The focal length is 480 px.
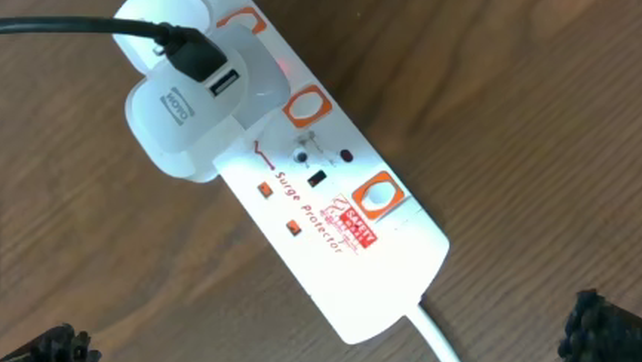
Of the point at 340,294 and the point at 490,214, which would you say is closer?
the point at 340,294

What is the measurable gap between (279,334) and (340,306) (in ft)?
0.15

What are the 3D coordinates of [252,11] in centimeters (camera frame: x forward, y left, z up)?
(24.3, 3.5, 8.6)

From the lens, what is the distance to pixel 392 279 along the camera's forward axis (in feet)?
0.70

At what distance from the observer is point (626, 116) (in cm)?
23.8

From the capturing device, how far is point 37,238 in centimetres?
26.2

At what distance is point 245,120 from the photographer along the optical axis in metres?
0.20

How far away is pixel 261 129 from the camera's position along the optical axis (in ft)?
0.71

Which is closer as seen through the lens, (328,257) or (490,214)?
(328,257)

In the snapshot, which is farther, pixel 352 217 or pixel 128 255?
pixel 128 255

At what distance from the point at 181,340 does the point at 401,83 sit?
0.572ft

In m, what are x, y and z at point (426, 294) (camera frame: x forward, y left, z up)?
(0.236, -0.051, -0.055)

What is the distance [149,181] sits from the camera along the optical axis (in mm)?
259

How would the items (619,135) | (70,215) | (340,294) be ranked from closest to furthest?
(340,294), (619,135), (70,215)

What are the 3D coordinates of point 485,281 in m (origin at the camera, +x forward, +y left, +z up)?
(0.234, -0.079, -0.048)

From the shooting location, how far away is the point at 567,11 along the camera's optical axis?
0.815ft

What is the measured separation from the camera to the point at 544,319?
0.752 ft

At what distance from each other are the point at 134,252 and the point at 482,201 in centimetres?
18.2

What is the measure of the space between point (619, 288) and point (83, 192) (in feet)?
0.91

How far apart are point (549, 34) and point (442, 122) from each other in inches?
2.80

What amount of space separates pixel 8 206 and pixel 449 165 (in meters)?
0.24

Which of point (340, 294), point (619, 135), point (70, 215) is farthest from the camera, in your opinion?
point (70, 215)

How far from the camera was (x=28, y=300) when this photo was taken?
0.845 feet
